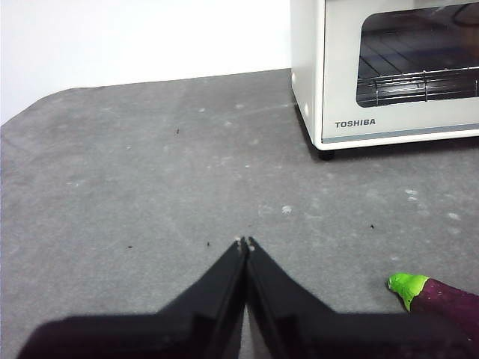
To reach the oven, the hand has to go right.
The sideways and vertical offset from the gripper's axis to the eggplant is 112 mm to the right and 72 mm down.
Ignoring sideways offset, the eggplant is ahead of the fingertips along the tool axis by 71 mm.
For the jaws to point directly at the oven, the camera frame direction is up.
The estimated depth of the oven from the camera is 339 mm.
